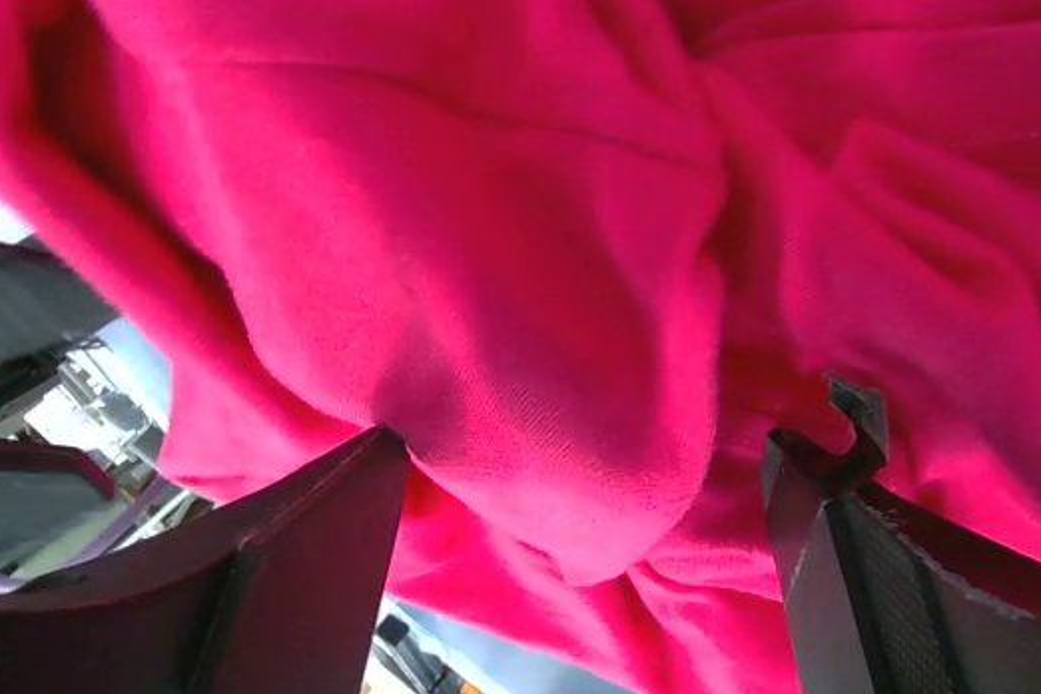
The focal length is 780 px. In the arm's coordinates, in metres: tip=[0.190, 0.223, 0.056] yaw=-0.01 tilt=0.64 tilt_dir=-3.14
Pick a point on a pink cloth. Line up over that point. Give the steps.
Pink cloth: pixel (537, 172)
Spot straight below the gripper: (580, 444)
Gap right in the picture: about -0.009 m
Gap up in the picture: about 0.058 m
Picture right, in the arm's axes = (cos(yaw), sin(yaw)) = (cos(-0.01), sin(-0.01)) = (1.000, -0.010)
Picture up, in the arm's axes = (-sin(yaw), cos(yaw)) = (0.010, 1.000)
Move = gap right * picture right + gap up * picture up = -0.009 * (1.000, -0.010) + 0.058 * (0.010, 1.000) = (-0.008, 0.058) m
Target = tip + move = (0.190, 0.223) + (-0.008, 0.058) = (0.182, 0.281) m
Distance to move = sqrt((-0.008)^2 + 0.058^2) = 0.059 m
Already lined up (within 0.02 m)? 0.059 >= 0.02, so no
